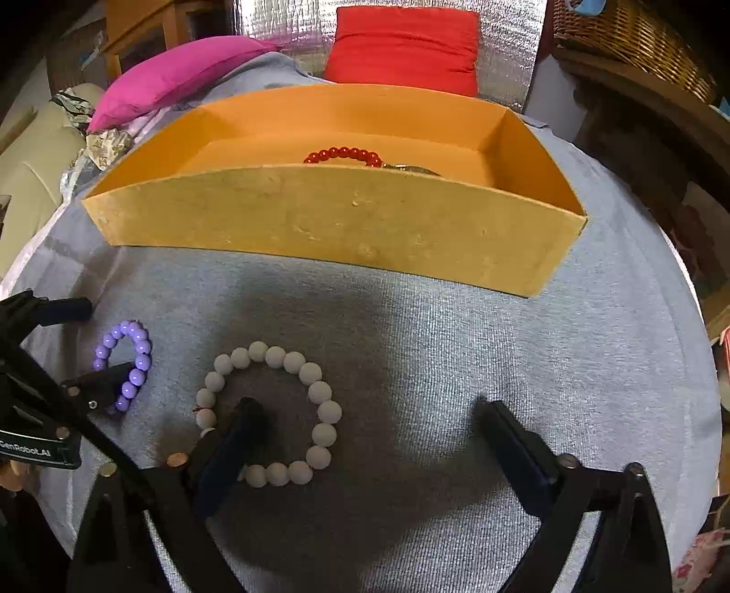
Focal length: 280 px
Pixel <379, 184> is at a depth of 104 mm.
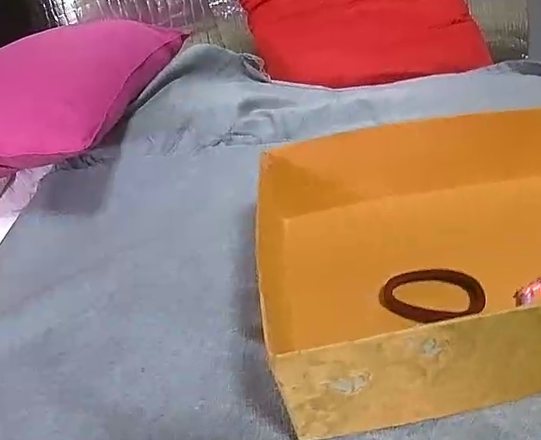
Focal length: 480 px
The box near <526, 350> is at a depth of 172 mm.
